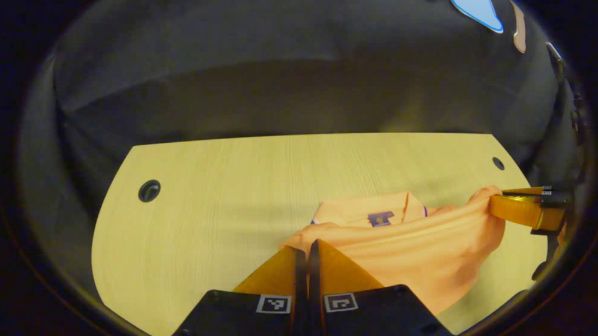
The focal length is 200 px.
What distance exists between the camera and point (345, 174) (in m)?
0.352

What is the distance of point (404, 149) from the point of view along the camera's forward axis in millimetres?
402

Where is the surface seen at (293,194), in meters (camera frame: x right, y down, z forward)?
(-0.010, 0.050, 0.322)

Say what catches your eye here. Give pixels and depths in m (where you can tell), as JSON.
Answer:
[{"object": "pale wooden table", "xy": [209, 189], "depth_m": 0.320}, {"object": "pale wood-grain table", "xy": [209, 218], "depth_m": 0.279}, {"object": "orange shirt", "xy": [418, 249]}]

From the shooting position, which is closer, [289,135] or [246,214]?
[246,214]

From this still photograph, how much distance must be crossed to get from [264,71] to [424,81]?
34.3 cm

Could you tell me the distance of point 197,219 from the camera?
277mm

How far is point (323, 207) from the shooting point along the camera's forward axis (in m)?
0.290

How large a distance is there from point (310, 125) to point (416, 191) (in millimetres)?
271

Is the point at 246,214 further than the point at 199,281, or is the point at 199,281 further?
the point at 246,214

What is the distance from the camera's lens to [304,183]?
0.338 metres

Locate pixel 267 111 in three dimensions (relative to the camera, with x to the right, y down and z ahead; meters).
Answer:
(-0.064, -0.128, 0.367)

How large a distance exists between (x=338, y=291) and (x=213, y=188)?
0.303 meters

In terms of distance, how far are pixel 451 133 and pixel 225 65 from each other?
2.092 ft

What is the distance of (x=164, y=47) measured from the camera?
0.716ft

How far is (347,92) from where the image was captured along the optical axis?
0.345 meters

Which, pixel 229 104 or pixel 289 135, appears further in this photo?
pixel 289 135

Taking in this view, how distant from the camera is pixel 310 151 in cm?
39.4
